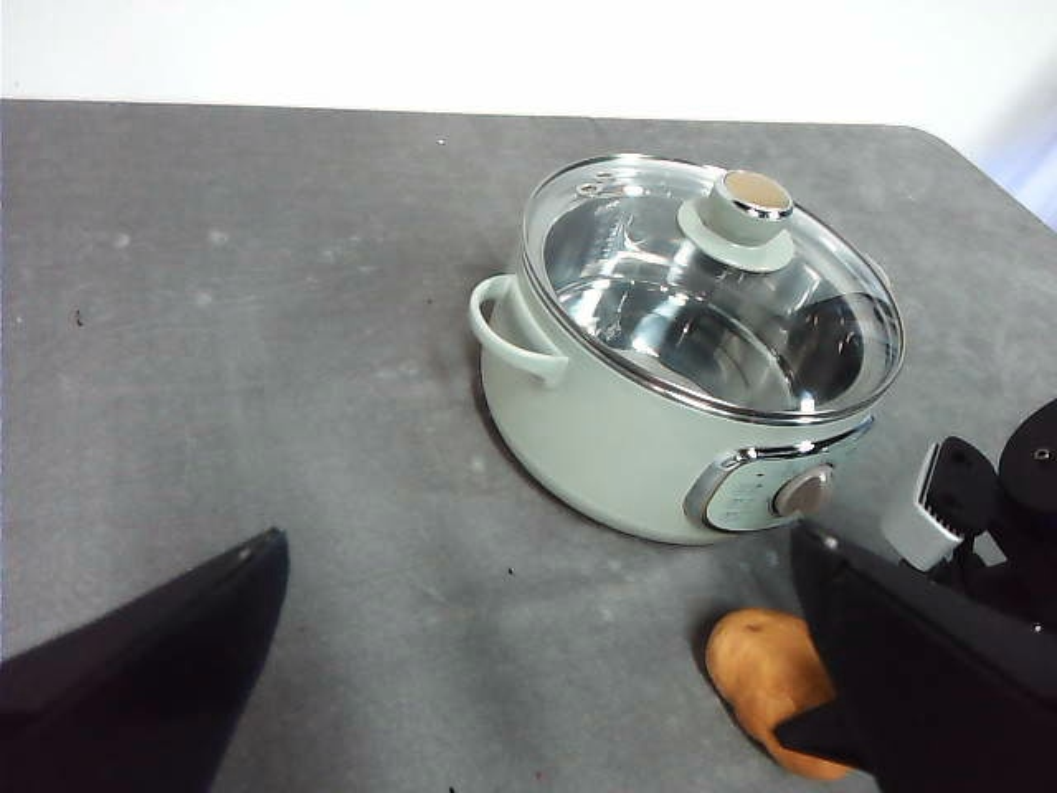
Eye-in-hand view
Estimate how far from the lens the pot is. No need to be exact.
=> 40 centimetres
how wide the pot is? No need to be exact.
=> 21 centimetres
